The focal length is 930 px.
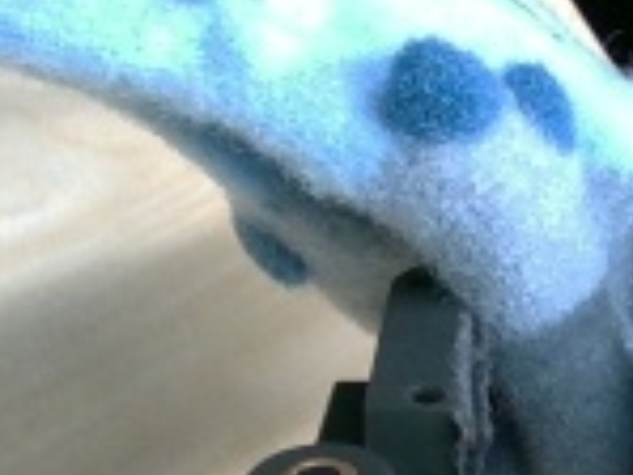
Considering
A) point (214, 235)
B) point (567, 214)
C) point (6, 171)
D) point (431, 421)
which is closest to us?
point (431, 421)

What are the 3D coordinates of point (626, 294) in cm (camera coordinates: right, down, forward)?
(3.3, 0.6, 9.5)

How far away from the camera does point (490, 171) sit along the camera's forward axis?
0.09 m

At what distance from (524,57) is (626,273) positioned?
0.085ft

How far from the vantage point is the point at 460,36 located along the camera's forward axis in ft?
0.31

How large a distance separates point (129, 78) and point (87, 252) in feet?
0.43

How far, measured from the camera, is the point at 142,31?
0.09 metres

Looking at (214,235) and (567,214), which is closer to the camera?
(567,214)

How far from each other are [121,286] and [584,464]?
145 millimetres

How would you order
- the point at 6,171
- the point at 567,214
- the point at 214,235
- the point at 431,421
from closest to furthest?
the point at 431,421
the point at 567,214
the point at 6,171
the point at 214,235

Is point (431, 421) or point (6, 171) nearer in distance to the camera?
point (431, 421)

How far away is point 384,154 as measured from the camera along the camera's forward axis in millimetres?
86

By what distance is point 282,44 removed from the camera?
0.283 ft

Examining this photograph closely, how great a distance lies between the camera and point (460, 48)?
92 mm

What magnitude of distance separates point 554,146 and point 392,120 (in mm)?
17

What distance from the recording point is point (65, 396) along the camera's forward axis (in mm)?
192

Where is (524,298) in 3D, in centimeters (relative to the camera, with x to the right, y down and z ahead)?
(1.9, 0.6, 8.4)

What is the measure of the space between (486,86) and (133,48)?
0.106 ft

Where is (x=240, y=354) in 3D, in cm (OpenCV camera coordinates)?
(-1.7, 2.8, 22.3)

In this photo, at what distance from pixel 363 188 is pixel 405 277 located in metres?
0.01

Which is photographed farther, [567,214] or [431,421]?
[567,214]

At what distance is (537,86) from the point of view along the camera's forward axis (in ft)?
0.31

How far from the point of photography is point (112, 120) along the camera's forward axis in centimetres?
23.4
